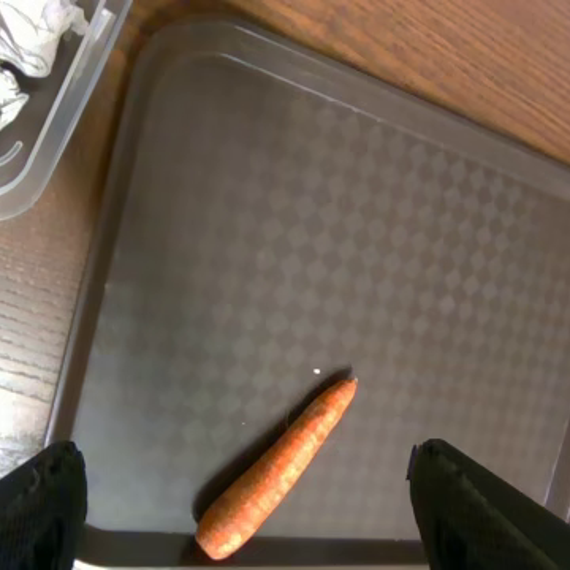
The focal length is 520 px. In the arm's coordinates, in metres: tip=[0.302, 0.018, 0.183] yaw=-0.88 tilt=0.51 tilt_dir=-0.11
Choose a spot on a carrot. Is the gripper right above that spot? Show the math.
Carrot: pixel (249, 501)
Where the gripper would land: (105, 311)
Gap right in the picture ≈ 0.073 m
Gap up in the picture ≈ -0.107 m
Picture right, in the arm's axes = (cos(yaw), sin(yaw)) = (cos(-0.88), sin(-0.88)) = (0.637, -0.771)
Picture up, in the arm's axes = (-sin(yaw), cos(yaw)) = (0.771, 0.637)
Move = gap right × picture right + gap up × picture up = 0.073 × (0.637, -0.771) + (-0.107) × (0.771, 0.637) = (-0.036, -0.124) m
Target = tip + move = (0.302, 0.018) + (-0.036, -0.124) = (0.266, -0.106) m
Length of the move = √((-0.036)² + (-0.124)²) = 0.129 m
Lined up (within 0.02 m)? 0.129 ≥ 0.02, so no
